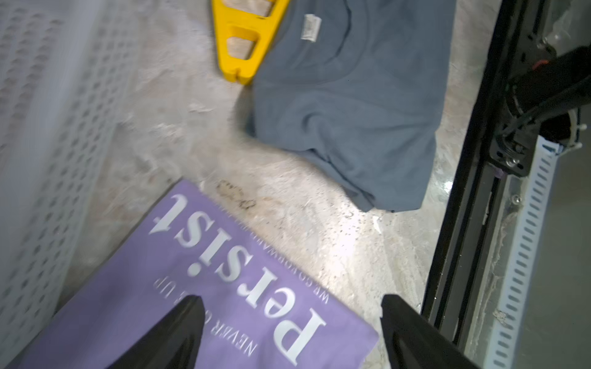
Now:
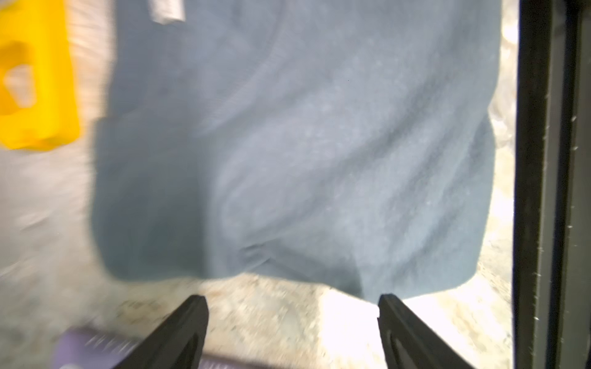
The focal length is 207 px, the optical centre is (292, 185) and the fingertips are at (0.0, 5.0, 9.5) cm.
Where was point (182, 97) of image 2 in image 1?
[306, 75]
